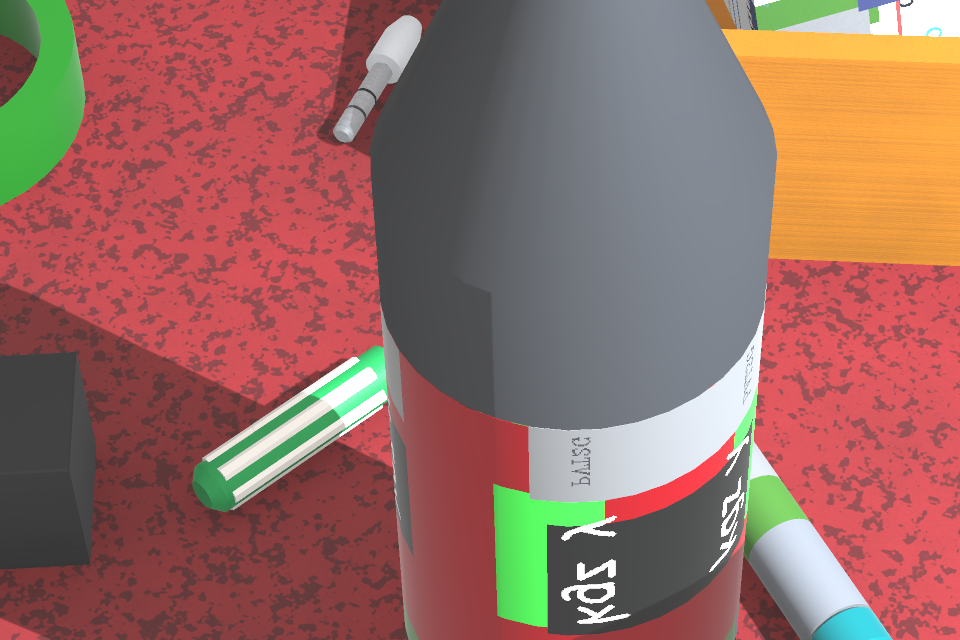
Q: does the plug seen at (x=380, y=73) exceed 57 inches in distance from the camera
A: No.
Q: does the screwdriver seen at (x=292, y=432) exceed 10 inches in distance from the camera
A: Yes.
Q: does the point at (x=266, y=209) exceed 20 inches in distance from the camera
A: Yes.
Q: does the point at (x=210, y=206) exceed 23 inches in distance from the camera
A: Yes.
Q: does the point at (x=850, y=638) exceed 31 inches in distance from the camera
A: No.
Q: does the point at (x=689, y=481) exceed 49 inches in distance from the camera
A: No.
